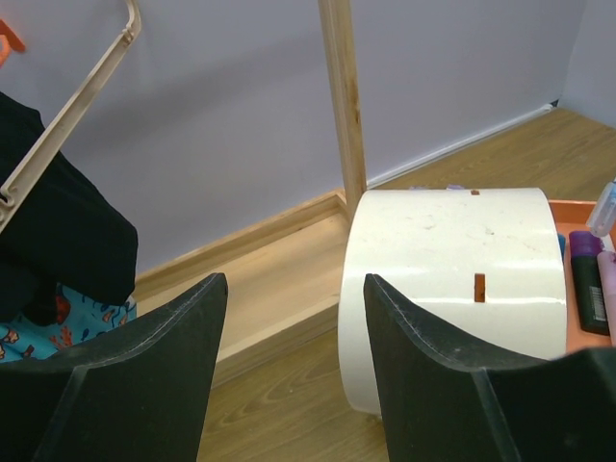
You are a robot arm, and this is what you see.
> Depth to the surface at 133,63, please. Use cm.
About 52.1 cm
> Depth to the surface at 337,253, please. Use cm.
About 65.8 cm
> Depth to the surface at 404,390, please. Use cm.
About 8.8 cm
> Depth to the surface at 179,328, please. Use cm.
About 9.8 cm
> Depth to the surface at 377,207, please. Use cm.
About 35.8 cm
> Depth to the surface at 213,147, please. Use cm.
About 63.4 cm
> In this picture, how far from the camera is the surface at 276,242 (cm)?
About 70.9 cm
